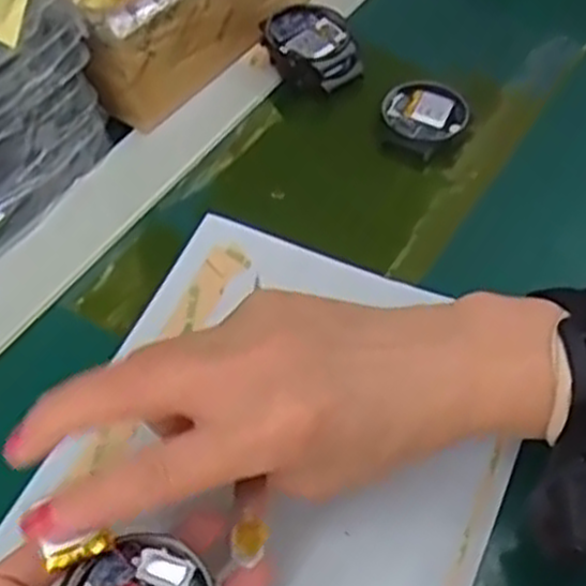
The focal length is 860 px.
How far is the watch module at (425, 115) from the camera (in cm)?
44.1
